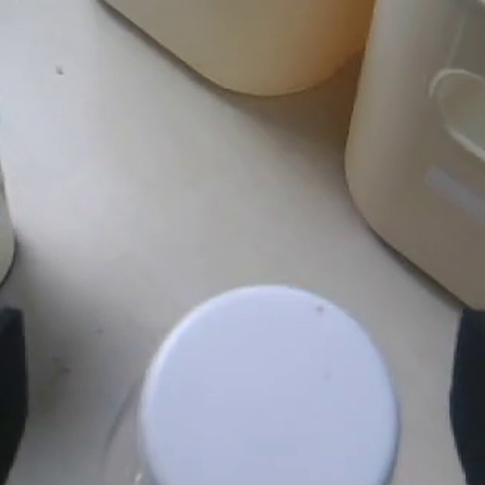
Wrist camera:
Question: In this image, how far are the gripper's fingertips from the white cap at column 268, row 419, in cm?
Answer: 1.7 centimeters

